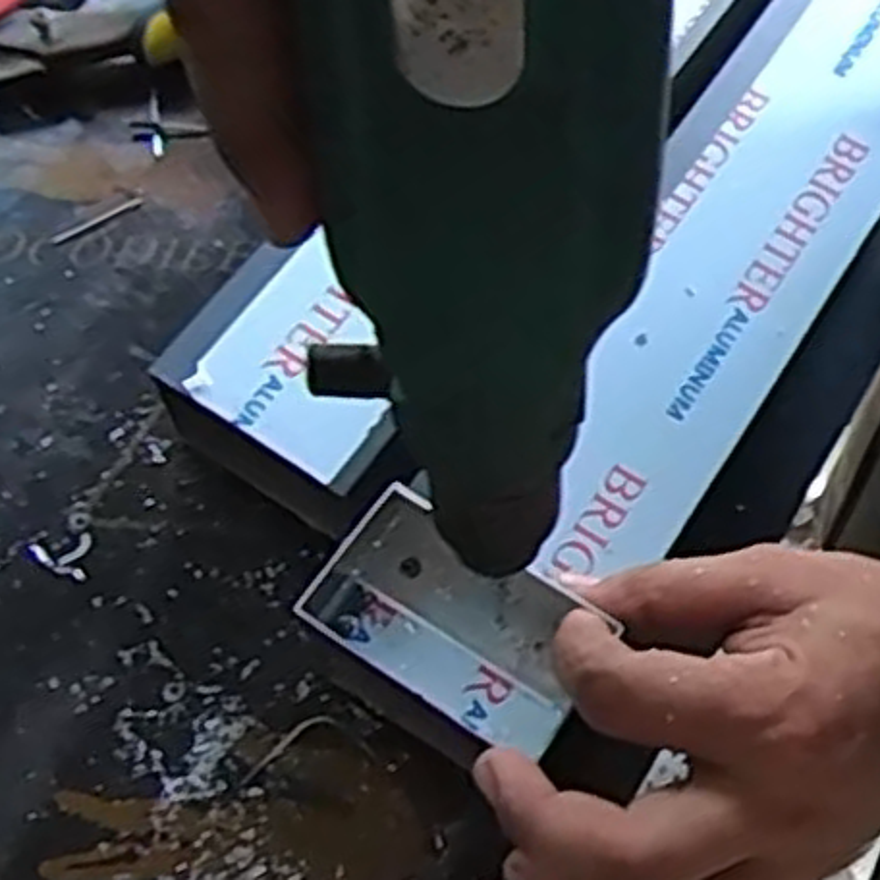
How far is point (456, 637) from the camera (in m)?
0.341
